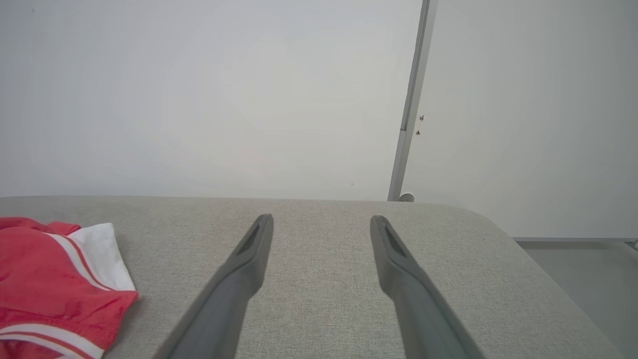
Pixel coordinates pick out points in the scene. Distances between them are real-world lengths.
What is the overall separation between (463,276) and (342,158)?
1.215 ft

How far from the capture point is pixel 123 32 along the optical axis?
1.573 feet

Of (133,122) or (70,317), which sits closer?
(70,317)

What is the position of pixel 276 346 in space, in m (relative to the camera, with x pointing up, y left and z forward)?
(-0.151, 0.038, 0.221)

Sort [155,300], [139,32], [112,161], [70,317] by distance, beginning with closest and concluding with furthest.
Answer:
[70,317]
[155,300]
[139,32]
[112,161]

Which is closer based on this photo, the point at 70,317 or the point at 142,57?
the point at 70,317

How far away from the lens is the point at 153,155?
0.594 meters

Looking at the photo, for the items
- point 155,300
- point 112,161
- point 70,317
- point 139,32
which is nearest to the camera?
point 70,317

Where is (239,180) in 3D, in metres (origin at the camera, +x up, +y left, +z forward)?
(-0.004, 0.201, 0.628)

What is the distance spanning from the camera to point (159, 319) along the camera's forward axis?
0.238 metres

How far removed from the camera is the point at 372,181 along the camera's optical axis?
2.093ft

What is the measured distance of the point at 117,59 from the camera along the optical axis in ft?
1.642

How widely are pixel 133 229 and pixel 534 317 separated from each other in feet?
1.716

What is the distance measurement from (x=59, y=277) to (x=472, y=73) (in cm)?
78.4

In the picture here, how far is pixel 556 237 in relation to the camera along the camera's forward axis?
822 millimetres

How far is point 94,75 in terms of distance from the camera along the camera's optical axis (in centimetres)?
51.2

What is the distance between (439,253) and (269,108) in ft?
1.430

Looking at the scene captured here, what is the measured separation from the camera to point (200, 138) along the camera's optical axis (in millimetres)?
580

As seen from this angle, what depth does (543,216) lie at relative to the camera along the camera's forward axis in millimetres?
780

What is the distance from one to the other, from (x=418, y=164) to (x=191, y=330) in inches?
27.60

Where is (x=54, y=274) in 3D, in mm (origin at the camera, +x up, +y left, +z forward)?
(-86, 237, 210)

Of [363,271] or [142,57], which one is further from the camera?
[142,57]

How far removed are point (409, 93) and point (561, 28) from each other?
1.277 ft
